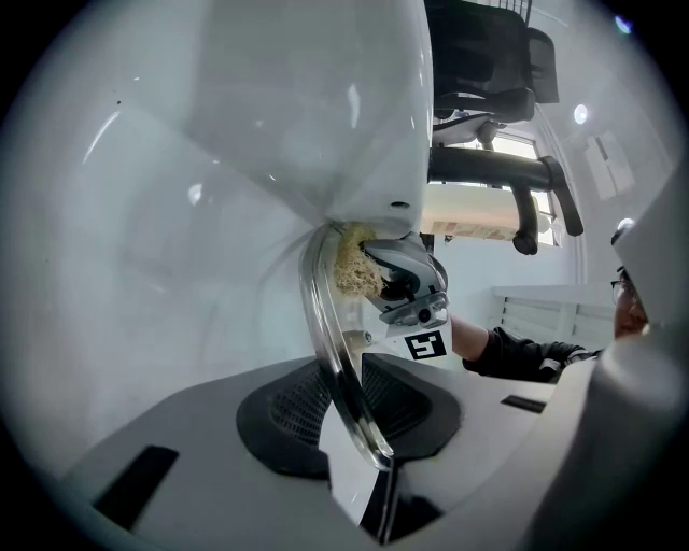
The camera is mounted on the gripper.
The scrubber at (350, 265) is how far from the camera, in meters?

0.153m

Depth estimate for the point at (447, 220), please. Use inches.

9.3in

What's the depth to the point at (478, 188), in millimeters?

205mm

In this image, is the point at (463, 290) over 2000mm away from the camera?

Yes

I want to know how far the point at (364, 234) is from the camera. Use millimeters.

184mm

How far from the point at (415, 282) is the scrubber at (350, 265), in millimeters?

85mm

